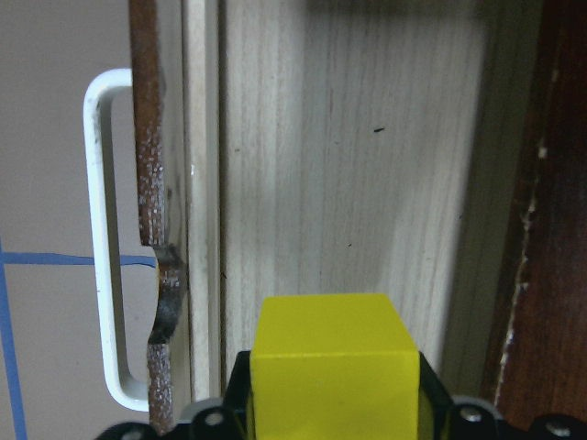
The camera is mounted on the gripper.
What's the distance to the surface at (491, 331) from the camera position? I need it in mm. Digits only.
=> 163
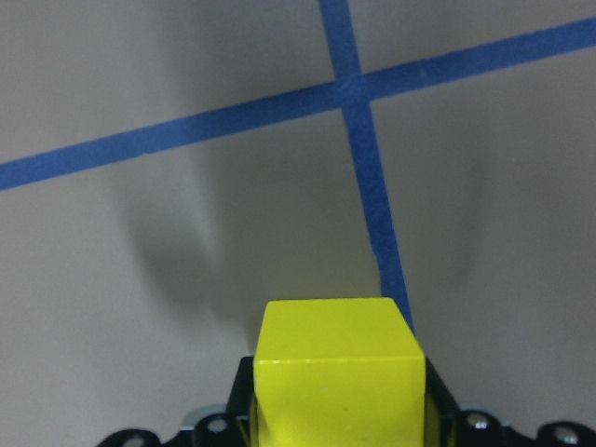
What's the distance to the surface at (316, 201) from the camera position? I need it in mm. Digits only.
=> 165
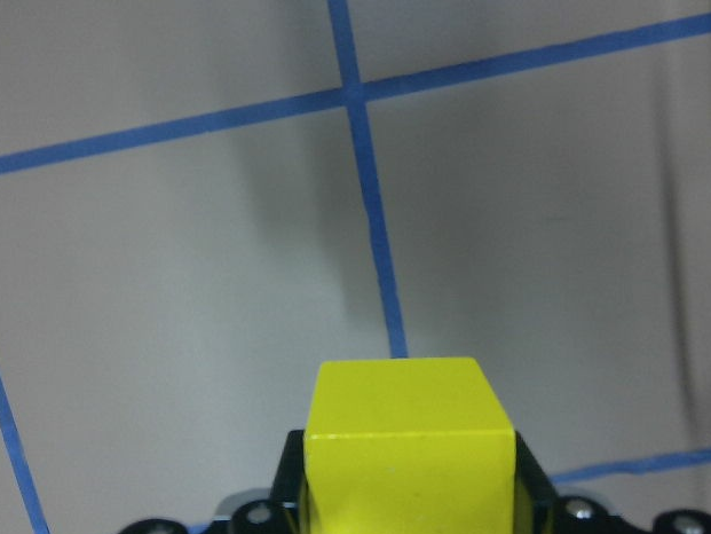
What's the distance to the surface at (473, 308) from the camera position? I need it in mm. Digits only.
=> 298
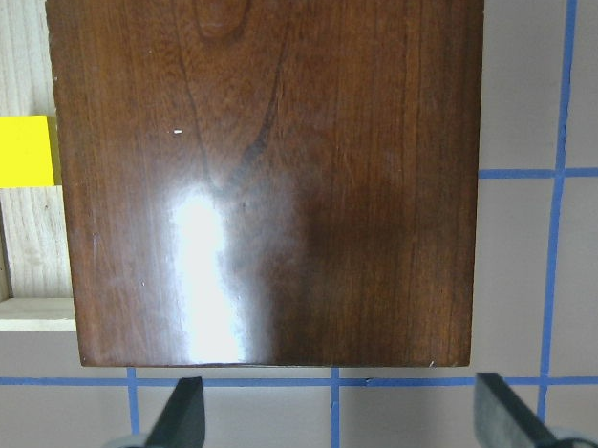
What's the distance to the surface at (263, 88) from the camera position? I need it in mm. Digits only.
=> 265
